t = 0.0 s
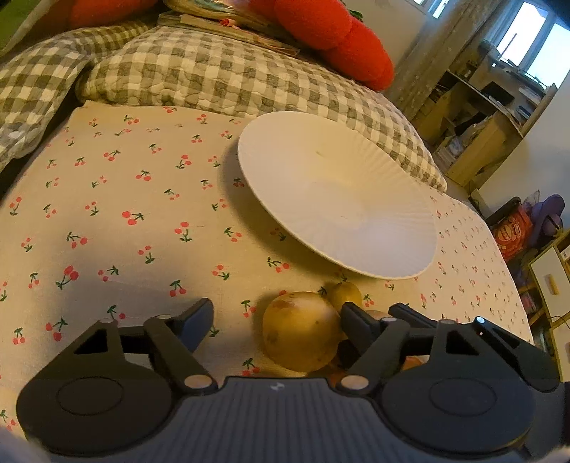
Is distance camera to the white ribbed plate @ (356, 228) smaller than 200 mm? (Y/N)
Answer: N
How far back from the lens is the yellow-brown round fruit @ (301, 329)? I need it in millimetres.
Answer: 138 mm
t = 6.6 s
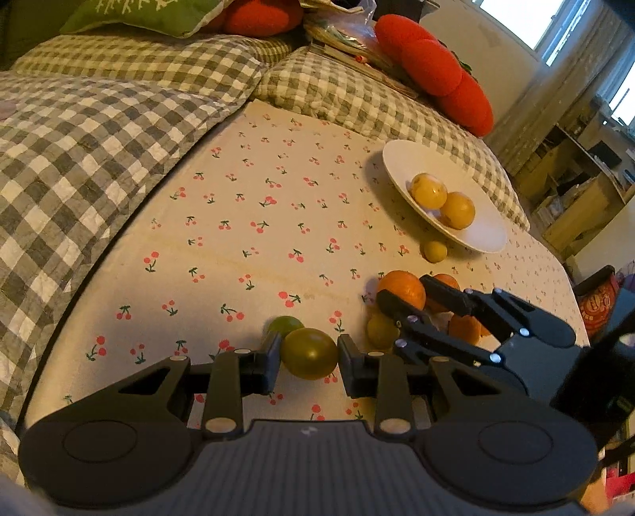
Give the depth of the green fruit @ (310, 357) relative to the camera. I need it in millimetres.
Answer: 144 mm
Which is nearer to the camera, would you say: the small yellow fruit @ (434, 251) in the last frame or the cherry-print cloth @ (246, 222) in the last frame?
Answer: The cherry-print cloth
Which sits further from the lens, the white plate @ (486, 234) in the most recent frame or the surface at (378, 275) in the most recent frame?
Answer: The white plate @ (486, 234) in the most recent frame
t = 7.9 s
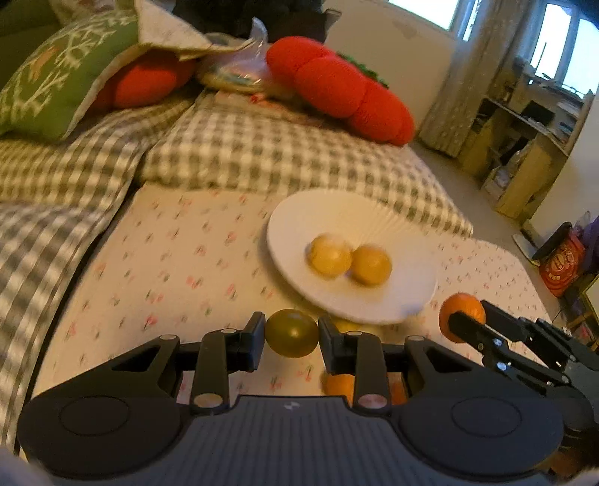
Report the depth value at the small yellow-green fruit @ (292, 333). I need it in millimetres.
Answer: 143 mm
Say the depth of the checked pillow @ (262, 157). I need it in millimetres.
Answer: 387 mm
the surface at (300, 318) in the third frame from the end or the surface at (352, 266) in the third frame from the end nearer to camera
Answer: The surface at (300, 318) in the third frame from the end
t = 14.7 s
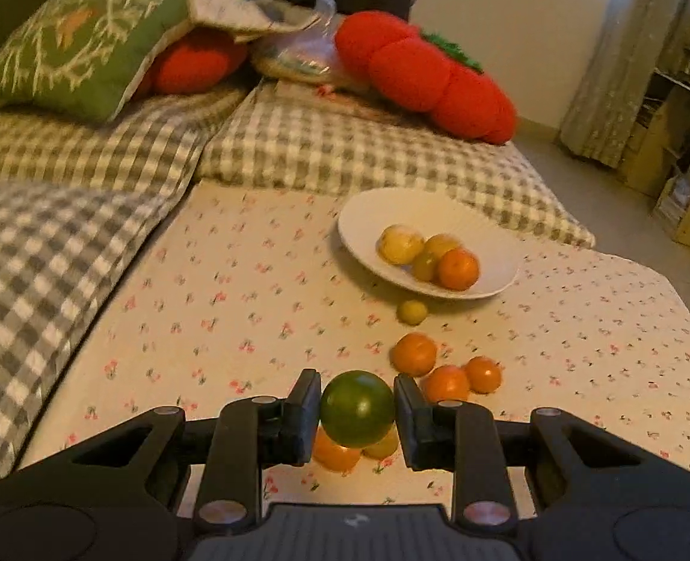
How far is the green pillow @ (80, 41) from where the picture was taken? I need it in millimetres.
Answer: 473 mm
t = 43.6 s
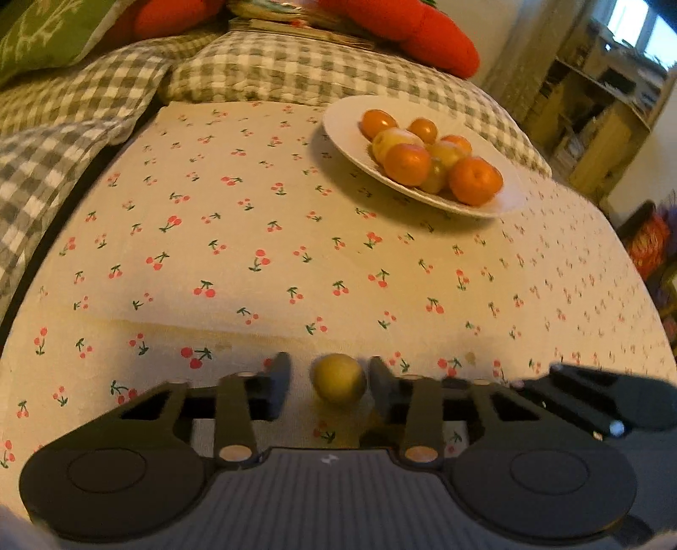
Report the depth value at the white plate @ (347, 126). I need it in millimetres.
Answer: 278 mm
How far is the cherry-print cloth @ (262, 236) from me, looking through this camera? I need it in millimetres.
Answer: 217 mm
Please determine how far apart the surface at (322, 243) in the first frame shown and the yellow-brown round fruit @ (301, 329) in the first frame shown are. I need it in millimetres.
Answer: 71 mm
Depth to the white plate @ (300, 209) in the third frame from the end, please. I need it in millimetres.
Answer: 351 mm
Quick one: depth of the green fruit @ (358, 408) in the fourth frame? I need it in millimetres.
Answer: 140 mm
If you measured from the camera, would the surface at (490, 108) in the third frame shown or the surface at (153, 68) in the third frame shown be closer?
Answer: The surface at (153, 68) in the third frame shown
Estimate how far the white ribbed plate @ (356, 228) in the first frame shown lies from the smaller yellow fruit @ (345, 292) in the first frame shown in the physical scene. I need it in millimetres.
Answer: 86 mm
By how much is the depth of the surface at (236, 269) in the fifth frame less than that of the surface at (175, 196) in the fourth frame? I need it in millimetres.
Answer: 293 mm
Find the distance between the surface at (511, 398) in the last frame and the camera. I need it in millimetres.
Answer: 78 mm
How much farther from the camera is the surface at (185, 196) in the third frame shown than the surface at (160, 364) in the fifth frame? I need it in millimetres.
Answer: 216 mm
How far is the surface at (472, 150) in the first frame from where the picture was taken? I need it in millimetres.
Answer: 1447 mm
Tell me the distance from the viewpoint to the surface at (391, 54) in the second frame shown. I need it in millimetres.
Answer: 477 mm
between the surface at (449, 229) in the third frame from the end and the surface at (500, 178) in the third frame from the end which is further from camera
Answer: The surface at (500, 178) in the third frame from the end
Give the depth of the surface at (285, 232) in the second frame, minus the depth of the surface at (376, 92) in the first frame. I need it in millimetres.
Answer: -190 mm
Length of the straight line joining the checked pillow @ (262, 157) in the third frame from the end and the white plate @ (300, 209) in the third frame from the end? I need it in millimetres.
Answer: 106 mm
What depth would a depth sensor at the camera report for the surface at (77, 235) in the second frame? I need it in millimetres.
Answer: 157 mm
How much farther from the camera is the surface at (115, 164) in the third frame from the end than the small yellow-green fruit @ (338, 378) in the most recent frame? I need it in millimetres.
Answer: 149 mm
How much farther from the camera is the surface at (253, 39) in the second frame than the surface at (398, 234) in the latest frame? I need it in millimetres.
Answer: 179 mm
